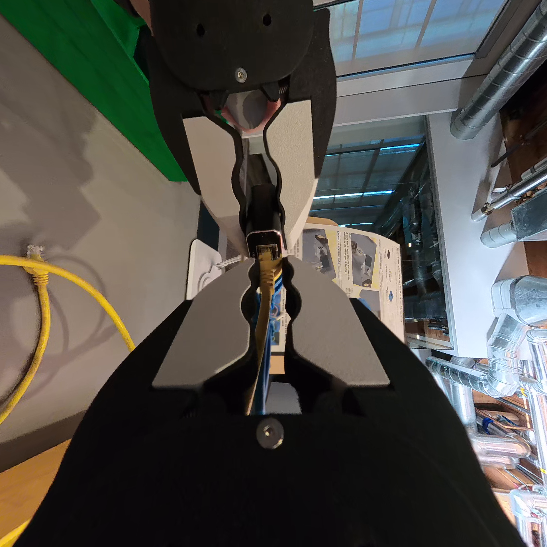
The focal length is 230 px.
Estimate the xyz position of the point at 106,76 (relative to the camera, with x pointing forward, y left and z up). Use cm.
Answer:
(25.3, 18.4, 21.7)

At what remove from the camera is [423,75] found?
8.989 feet

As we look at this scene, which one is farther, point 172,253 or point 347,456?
point 172,253

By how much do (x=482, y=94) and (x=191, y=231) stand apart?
3350 millimetres

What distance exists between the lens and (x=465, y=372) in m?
2.483

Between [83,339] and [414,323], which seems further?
[414,323]

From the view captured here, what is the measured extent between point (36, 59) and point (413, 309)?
518.8cm

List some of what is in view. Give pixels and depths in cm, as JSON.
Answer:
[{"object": "switch", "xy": [264, 228], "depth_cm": 13.7}, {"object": "grey worktop", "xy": [103, 236], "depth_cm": 31.0}, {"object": "green bin", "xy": [97, 77], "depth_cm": 25.4}]

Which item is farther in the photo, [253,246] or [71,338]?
[71,338]

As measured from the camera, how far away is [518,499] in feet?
6.215

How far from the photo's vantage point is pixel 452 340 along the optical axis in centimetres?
245.5

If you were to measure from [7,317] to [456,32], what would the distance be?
400.9cm

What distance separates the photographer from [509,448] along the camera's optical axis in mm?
2337

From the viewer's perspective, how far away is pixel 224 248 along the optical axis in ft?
2.303

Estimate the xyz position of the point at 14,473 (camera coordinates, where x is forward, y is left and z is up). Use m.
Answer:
(0.202, 0.229, -0.176)

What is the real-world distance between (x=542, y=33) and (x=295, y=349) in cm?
323.3

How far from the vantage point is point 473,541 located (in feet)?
0.121

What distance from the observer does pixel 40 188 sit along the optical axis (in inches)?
9.43
